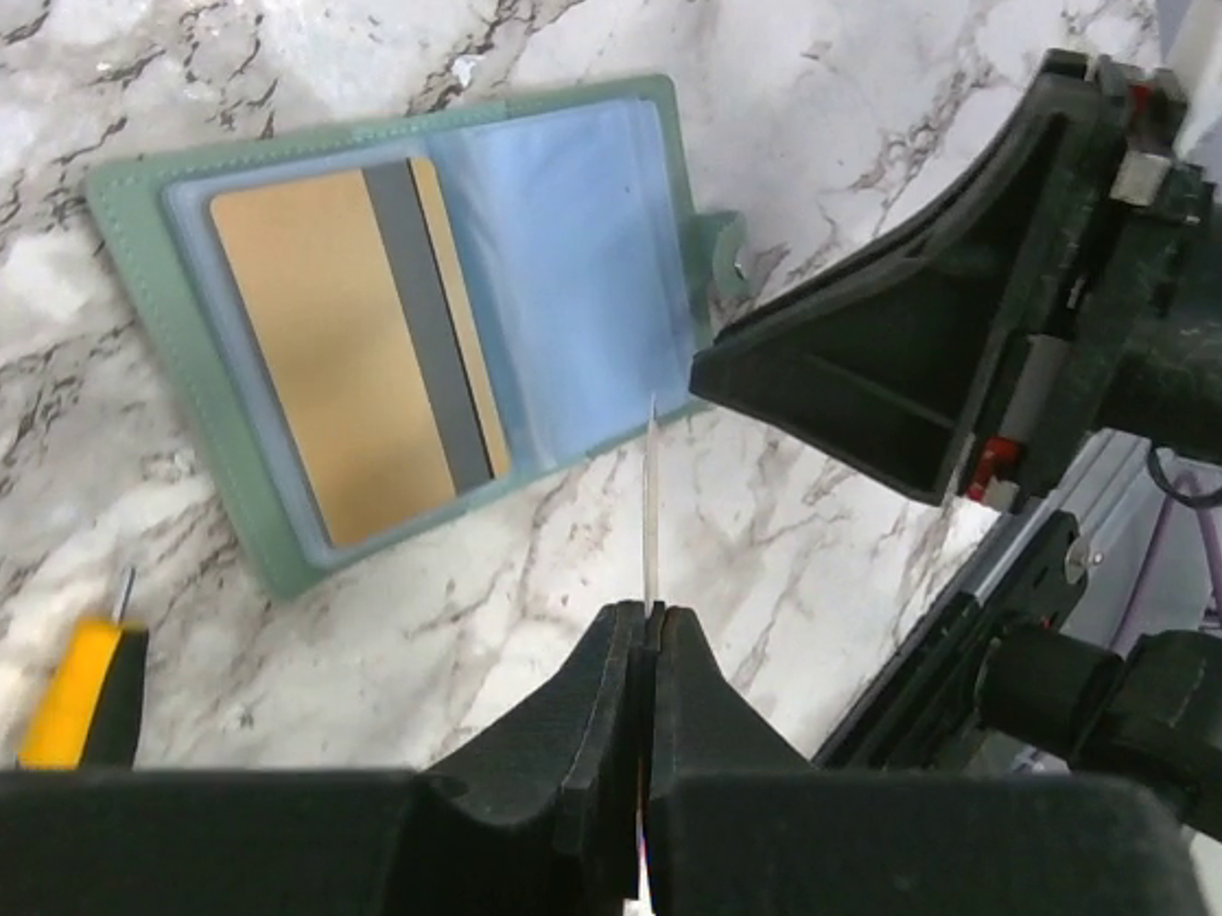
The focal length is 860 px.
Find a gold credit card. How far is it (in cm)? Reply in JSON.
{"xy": [344, 256], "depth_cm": 20.1}
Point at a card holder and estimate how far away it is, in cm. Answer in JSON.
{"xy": [403, 315], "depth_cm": 21.4}
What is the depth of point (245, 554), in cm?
21.4
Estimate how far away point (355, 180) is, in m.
0.199
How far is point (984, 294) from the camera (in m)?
0.201
